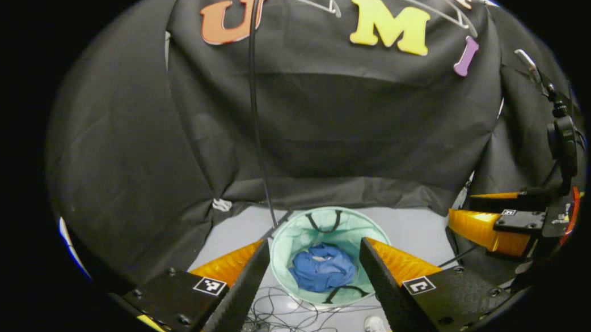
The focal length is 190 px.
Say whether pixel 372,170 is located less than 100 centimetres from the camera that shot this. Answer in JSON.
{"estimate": true}

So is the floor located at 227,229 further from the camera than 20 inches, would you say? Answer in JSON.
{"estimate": true}

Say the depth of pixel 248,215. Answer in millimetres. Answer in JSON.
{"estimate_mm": 1097}

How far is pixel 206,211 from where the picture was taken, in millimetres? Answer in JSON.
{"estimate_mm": 987}

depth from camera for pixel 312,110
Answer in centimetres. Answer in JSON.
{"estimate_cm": 66.4}

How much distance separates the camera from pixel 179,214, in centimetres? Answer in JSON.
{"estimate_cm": 81.8}

